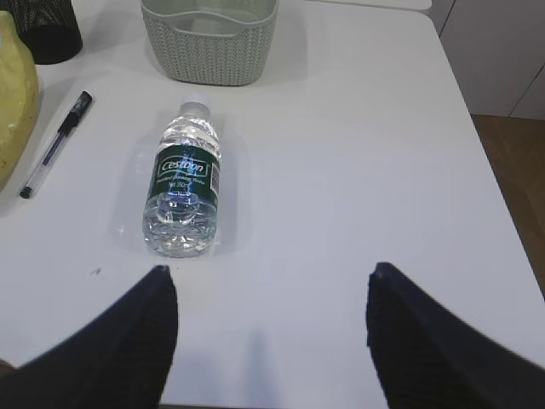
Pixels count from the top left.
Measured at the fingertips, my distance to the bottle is 23.1 cm.
